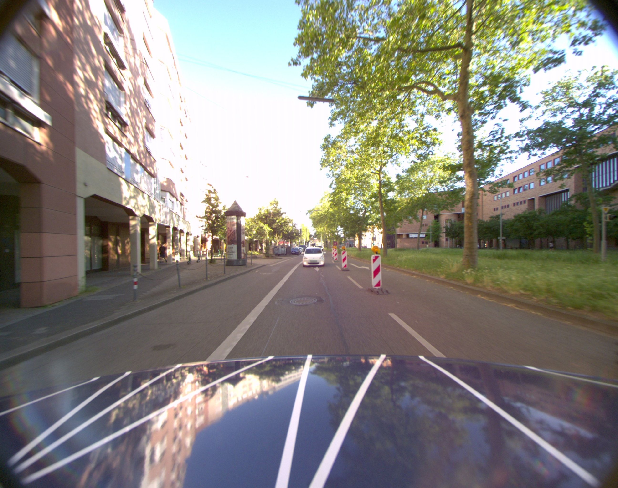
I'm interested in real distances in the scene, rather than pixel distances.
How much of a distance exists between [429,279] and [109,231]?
722 inches

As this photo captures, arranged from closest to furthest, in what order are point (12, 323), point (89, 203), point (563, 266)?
point (12, 323) < point (89, 203) < point (563, 266)

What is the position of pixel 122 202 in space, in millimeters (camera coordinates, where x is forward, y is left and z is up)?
(9891, 8567, 2015)

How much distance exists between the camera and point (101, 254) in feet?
43.8

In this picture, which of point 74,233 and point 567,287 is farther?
point 74,233

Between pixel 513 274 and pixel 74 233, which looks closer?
pixel 74 233

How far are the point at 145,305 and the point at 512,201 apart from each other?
80459 mm

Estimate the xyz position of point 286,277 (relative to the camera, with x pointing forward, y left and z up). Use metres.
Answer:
(11.89, 1.28, -1.70)

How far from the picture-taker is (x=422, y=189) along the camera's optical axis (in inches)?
1453

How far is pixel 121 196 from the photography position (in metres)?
9.89

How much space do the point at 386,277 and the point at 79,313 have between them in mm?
10898

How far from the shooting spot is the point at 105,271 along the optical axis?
13.4 m

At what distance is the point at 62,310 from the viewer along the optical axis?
5744mm

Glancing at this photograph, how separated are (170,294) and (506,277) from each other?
38.7ft

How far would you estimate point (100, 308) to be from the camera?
19.4ft

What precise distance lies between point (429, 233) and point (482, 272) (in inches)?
2816

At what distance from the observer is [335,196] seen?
2585cm

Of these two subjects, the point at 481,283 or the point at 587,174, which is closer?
the point at 481,283

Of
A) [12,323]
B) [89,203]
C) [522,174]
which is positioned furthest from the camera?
[522,174]

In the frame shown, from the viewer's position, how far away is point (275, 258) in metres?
28.3

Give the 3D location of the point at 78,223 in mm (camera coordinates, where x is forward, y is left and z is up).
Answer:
(6928, 7404, 743)

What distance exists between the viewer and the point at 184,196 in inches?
976

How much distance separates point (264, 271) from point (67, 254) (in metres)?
10.1
